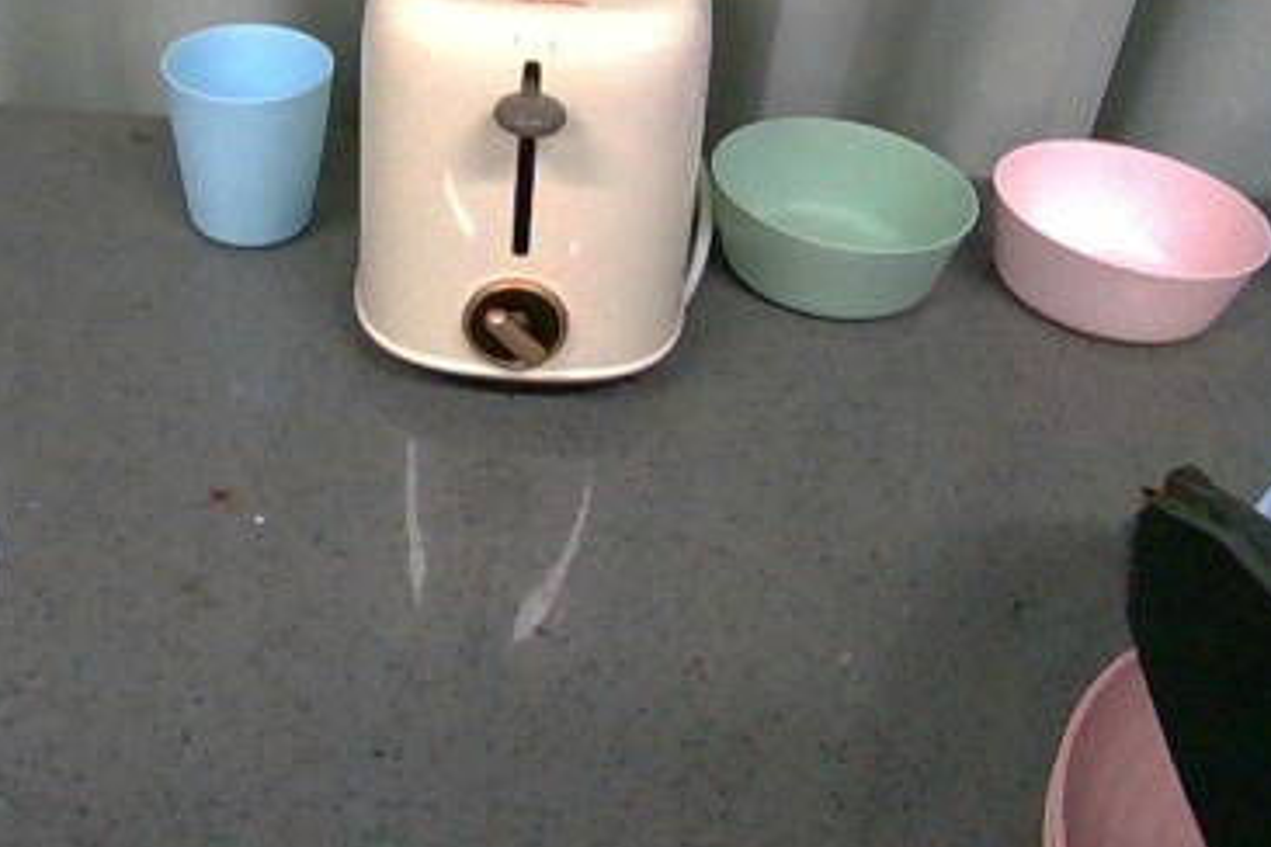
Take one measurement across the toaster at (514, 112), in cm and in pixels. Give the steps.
True span ~ 12.2 cm
Endpoints: (364, 108), (704, 118)
Span in the image = sqrt((704 - 364)**2 + (118 - 108)**2) = 340 px
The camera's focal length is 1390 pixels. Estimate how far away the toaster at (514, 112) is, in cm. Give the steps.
Distance = focal length * true span / span in the image = 1390 * 12.2 / 340 = 49.9 cm
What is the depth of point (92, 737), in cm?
40.9
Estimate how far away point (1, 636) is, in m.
0.44
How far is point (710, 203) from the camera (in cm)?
63.0
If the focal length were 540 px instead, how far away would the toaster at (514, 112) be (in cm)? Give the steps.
Distance = focal length * true span / span in the image = 540 * 12.2 / 340 = 19.4 cm
